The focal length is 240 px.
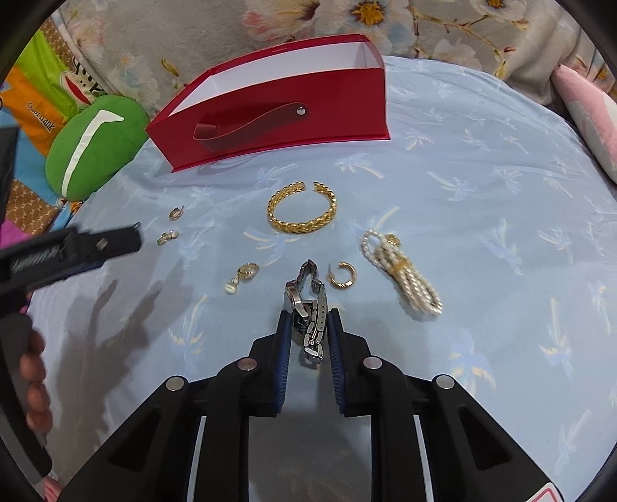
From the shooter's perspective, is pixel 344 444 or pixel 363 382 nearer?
pixel 363 382

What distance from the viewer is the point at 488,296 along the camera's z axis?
4.89 inches

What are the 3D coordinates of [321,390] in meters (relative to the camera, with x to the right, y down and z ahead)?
(0.006, 0.071, 0.116)

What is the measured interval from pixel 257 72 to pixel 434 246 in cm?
46.9

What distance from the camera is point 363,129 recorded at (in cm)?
24.6

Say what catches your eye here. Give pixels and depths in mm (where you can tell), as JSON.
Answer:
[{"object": "drop earring", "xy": [242, 276], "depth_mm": 169}, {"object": "red box", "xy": [292, 128], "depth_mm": 253}, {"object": "silver metal watch", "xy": [306, 304], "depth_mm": 139}, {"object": "pearl bracelet", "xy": [401, 276]}, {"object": "grey flowered blanket", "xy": [443, 27]}, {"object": "gold braided bangle", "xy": [303, 212]}]

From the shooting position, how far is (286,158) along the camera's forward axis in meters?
0.256

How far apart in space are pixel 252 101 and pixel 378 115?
142 millimetres

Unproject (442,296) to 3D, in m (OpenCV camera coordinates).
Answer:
(0.083, 0.023, 0.133)

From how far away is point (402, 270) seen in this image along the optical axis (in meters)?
0.139

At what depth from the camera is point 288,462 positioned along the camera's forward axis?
0.094m

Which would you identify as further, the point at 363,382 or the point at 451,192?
the point at 451,192

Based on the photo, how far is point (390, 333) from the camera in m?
0.128

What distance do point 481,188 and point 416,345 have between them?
0.167 metres

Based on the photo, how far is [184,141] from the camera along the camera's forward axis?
0.272 m

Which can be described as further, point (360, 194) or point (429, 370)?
point (360, 194)

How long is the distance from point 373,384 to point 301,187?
0.184m

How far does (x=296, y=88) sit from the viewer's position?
0.204 metres
